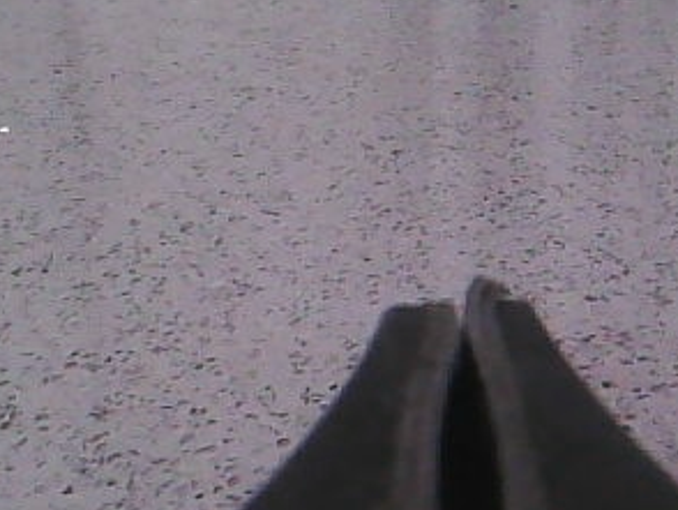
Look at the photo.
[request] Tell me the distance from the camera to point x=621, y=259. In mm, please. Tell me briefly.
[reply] About 290 mm.
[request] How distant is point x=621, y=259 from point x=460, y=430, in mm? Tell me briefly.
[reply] roughly 195 mm
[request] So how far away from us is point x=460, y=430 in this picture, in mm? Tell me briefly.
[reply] 106 mm.
